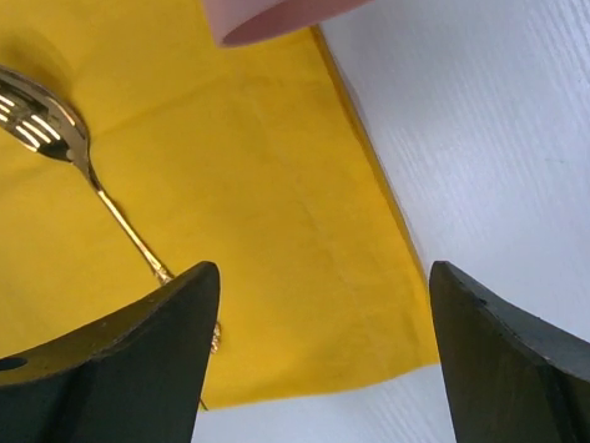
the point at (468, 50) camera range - 8 inches
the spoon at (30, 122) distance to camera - 10 inches
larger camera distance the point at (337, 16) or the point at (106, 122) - the point at (106, 122)
